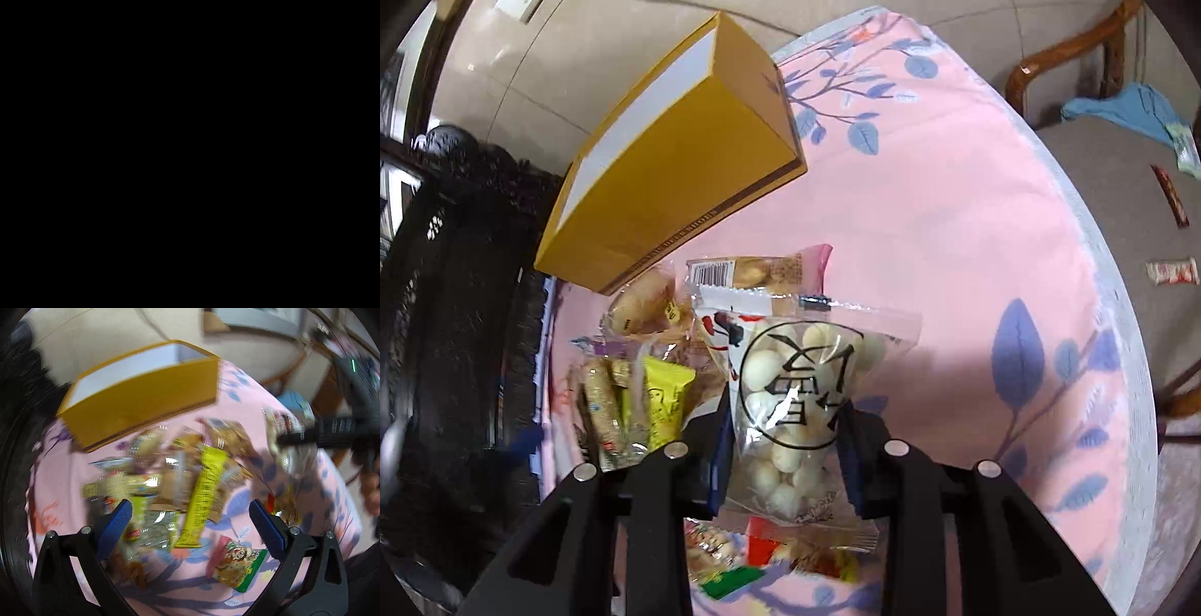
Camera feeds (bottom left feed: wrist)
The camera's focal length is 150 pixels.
Which sits further from the lens, the surface at (81, 437) or the long yellow packet at (204, 493)? Answer in a sentence.
Answer: That would be the surface at (81, 437).
From the camera's point of view, is the open yellow box at (142, 402) more than 16 inches away? (Y/N)
Answer: N.
If I'm looking through this camera, how far away is the green cartoon packet at (239, 566)? Measure in inches. Answer in a sentence.
Answer: The green cartoon packet at (239, 566) sits about 5.7 inches away.
When you look at this picture and think about how far things are from the camera, which would you say is nearer, the surface at (159, 485) or the surface at (253, 341)? Tell me briefly.
Answer: Closer: the surface at (159, 485)
Is the surface at (261, 384) nearer to the camera than the surface at (155, 540), or the other way round? Tell me briefly.
Answer: Closer: the surface at (155, 540)
Tell me how far into the scene the surface at (121, 514) sits, measured from the camera. Measure in inches. Answer in a sentence.
Answer: It's roughly 3.6 inches from the lens.
So how far away from us is the surface at (177, 575) in this picture? Measure in inches. Tell me briefly.
Answer: Depth: 6.1 inches.
